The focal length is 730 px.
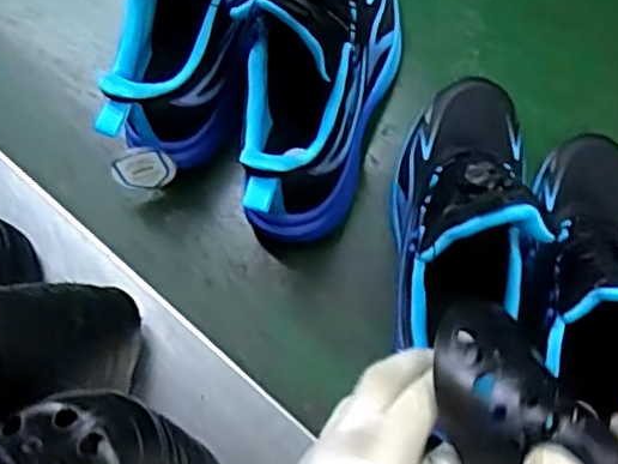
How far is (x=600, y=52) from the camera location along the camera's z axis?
57.8 centimetres

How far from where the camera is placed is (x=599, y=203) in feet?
1.64

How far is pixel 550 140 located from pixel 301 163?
0.690 feet

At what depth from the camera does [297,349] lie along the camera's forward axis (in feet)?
1.82

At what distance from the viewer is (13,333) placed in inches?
14.85

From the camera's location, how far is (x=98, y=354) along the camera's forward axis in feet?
1.50

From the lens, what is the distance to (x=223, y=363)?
51.6 centimetres

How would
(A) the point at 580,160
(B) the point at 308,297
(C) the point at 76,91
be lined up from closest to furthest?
(A) the point at 580,160, (B) the point at 308,297, (C) the point at 76,91

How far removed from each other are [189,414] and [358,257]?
17.1 cm

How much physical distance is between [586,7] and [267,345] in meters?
0.38

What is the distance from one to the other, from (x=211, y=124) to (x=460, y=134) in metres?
0.19

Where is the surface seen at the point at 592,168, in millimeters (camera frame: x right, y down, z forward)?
(200, -45, 504)

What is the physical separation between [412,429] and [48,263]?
1.079ft

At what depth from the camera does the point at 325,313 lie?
56.5 centimetres

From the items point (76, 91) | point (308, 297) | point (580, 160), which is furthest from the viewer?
point (76, 91)

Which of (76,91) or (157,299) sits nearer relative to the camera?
(157,299)

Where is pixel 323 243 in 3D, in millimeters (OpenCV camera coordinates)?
(12, 9, 568)

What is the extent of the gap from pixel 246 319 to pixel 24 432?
0.26 metres

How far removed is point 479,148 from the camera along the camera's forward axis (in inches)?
20.06

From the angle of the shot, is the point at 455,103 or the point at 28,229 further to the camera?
the point at 28,229

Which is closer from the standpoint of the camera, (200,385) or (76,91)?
(200,385)

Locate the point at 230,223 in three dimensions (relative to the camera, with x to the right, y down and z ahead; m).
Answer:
(-0.061, -0.007, 0.581)

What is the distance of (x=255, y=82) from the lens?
0.50m
